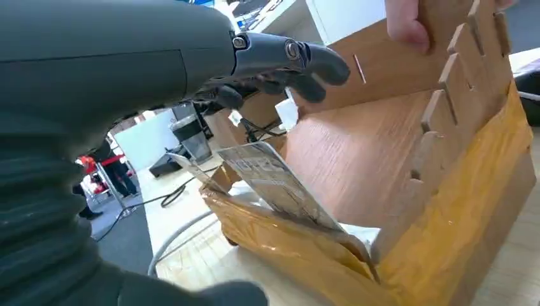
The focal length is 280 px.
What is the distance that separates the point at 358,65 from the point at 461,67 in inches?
4.70

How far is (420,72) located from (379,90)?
0.04 m

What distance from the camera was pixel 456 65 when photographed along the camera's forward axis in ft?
0.43

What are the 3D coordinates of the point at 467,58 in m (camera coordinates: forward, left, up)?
(0.138, -0.097, 0.050)

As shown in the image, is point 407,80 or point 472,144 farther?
point 407,80

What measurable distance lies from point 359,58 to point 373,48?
1.7cm

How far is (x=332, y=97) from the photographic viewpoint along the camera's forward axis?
0.29 m

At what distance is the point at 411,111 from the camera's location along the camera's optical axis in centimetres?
21.3

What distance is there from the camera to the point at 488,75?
0.490ft

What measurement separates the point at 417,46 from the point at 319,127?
0.385ft

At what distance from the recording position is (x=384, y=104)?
24.0 cm

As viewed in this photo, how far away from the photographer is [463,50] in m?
0.14

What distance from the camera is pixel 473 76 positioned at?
0.463 feet

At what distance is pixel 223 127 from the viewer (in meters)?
0.81

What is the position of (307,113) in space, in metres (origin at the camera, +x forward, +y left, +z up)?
(0.329, -0.037, 0.053)

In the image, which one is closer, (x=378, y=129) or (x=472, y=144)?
(x=472, y=144)
